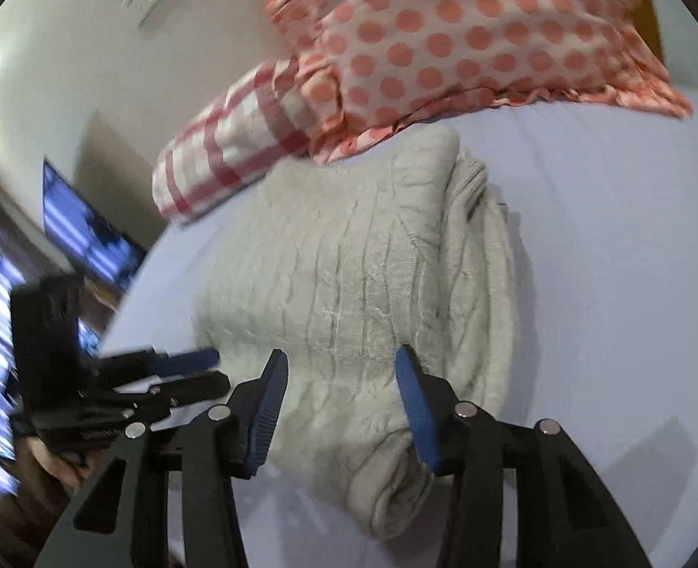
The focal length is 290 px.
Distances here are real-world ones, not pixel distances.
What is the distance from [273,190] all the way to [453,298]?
21.8cm

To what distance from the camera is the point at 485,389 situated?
98 mm

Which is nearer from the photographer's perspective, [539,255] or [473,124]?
[539,255]

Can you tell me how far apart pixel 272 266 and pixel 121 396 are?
128 millimetres

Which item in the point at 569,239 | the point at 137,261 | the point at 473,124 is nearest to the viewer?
the point at 569,239

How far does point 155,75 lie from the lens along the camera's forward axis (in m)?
0.415

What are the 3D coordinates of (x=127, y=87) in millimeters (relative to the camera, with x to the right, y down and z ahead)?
(-531, -476, 435)

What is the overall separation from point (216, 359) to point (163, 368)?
0.140ft

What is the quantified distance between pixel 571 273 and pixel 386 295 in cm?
11.1

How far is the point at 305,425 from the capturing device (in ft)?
0.434

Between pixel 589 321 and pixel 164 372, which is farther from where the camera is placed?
pixel 164 372

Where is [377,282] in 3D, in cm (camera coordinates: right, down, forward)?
(1.2, -0.1, 12.7)

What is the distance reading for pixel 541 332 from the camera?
127 millimetres

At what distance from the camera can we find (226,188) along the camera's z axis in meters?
0.449

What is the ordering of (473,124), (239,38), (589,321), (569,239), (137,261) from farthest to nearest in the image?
(137,261)
(239,38)
(473,124)
(569,239)
(589,321)

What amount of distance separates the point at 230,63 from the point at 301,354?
1.797 ft

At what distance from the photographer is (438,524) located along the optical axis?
0.098 m

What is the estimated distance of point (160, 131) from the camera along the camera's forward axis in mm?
563

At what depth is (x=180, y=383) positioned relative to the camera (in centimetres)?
15.8

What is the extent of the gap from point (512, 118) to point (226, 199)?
45.9 centimetres

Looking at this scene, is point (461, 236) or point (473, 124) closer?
point (461, 236)

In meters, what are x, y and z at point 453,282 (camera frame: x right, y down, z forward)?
(0.043, 0.000, 0.117)

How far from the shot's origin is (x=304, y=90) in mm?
326
